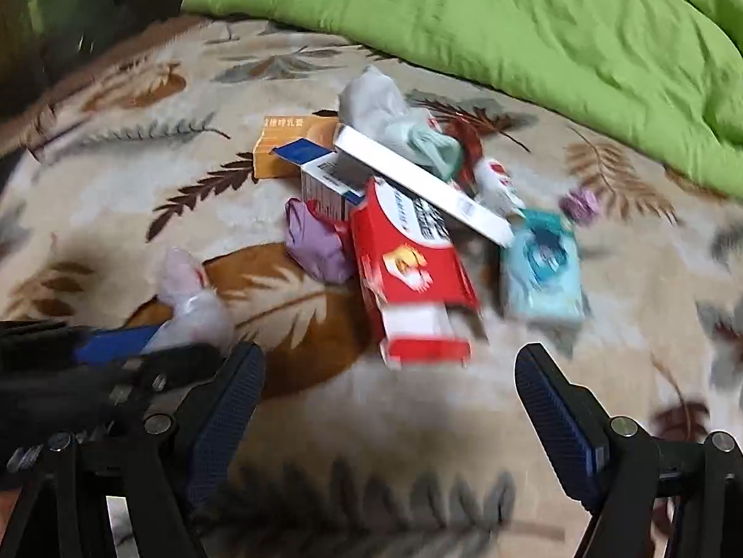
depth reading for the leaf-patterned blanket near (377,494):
15 centimetres.
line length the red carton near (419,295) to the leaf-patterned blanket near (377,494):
10 centimetres.
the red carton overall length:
9 centimetres.
